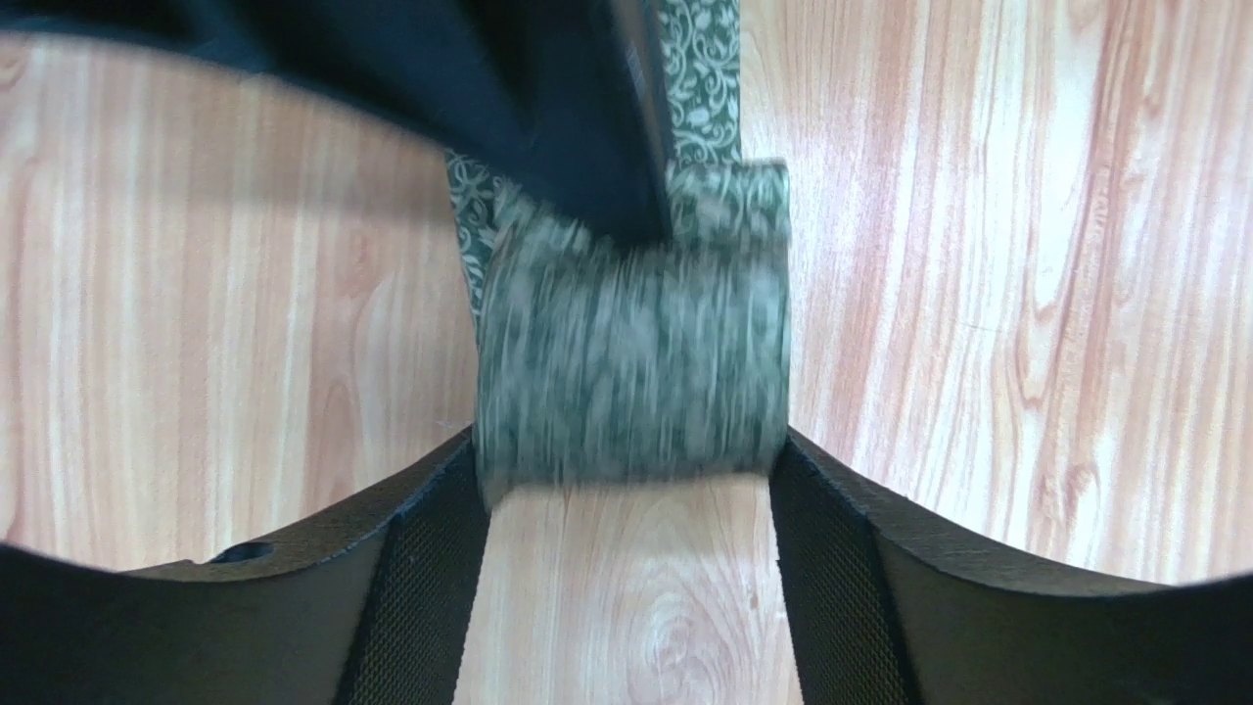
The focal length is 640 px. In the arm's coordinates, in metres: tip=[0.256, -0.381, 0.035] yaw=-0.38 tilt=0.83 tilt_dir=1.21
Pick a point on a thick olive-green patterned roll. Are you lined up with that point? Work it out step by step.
Thick olive-green patterned roll: at (632, 341)
Going straight down, the gripper lands at: (632, 439)
Error right in the picture ≈ 0.000 m
Error up in the picture ≈ 0.024 m
Picture right, in the arm's axes = (cos(yaw), sin(yaw)) = (cos(-0.38), sin(-0.38)) = (0.929, -0.371)
Picture up, in the arm's axes = (-sin(yaw), cos(yaw)) = (0.371, 0.929)
Move = error right * picture right + error up * picture up = 0.000 * (0.929, -0.371) + 0.024 * (0.371, 0.929) = (0.009, 0.022) m
Goal = tip + move = (0.256, -0.381) + (0.009, 0.022) = (0.265, -0.359) m
Length of the move = sqrt(0.009^2 + 0.022^2) = 0.024 m
Lined up (within 0.02 m)? 0.024 >= 0.02, so no
